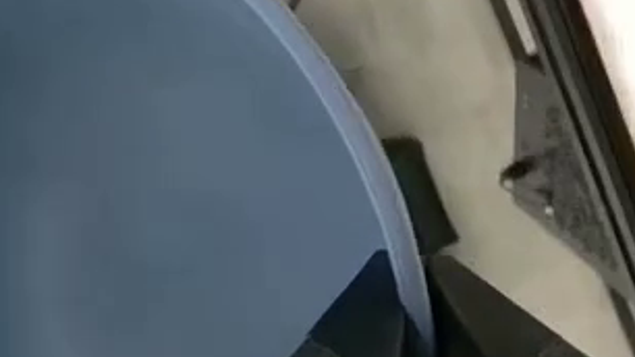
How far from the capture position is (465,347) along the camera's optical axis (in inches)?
2.97

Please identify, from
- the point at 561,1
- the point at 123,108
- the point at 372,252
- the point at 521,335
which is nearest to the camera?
the point at 521,335

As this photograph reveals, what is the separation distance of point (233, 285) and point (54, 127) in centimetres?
4.9

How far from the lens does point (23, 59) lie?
13.2 cm

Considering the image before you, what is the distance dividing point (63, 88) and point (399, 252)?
0.271 ft

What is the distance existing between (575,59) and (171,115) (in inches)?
9.65

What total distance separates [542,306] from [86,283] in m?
2.15

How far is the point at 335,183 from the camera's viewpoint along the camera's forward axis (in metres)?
0.11

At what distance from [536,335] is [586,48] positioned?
0.28 meters

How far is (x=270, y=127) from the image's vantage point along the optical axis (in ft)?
0.38

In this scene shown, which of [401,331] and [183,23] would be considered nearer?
[401,331]

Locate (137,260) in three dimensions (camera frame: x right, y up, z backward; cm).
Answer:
(-3.7, -1.7, -14.1)

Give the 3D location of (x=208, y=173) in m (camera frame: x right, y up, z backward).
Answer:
(-0.020, 0.001, -0.128)

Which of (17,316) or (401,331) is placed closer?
(401,331)

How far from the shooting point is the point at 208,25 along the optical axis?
110mm

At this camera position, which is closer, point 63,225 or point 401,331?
point 401,331

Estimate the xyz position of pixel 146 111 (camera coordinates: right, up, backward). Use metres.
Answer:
(-0.032, 0.013, -0.129)

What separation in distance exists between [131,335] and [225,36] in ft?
0.23

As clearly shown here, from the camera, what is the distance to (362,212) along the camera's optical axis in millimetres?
106

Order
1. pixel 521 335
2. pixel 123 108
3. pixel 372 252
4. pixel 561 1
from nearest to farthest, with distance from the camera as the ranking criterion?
1. pixel 521 335
2. pixel 372 252
3. pixel 123 108
4. pixel 561 1

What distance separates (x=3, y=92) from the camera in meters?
0.14

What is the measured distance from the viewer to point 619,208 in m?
0.31

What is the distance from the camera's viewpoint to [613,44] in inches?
12.43
